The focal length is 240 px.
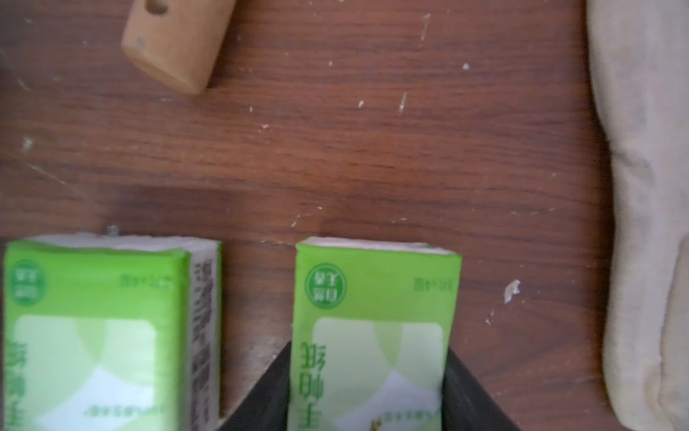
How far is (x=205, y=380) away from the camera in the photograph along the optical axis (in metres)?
0.085

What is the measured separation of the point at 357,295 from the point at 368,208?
37 millimetres

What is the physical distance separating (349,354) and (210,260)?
55 mm

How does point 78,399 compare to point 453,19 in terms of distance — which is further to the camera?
point 453,19

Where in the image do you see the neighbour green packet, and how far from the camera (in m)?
(96, 328), 0.064 m

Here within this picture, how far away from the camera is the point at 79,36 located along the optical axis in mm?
90

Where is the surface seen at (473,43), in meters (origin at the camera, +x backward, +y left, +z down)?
(-0.098, -0.050, -0.065)

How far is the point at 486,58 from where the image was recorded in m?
0.098

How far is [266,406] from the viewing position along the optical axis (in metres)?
0.064

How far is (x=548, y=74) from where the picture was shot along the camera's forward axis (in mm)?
100

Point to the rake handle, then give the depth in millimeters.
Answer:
(175, 41), 75 millimeters

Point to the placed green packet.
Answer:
(372, 283)

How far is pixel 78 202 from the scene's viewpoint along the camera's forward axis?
9.1 cm

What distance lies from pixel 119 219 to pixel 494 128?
0.150m

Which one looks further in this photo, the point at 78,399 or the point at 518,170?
the point at 518,170

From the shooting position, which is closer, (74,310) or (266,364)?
(74,310)

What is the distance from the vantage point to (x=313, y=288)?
2.72 inches

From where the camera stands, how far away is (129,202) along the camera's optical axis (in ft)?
0.300

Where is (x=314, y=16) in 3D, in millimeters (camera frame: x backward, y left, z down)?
(-93, 14, -72)

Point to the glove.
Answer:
(648, 224)

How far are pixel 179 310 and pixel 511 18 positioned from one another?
0.156m
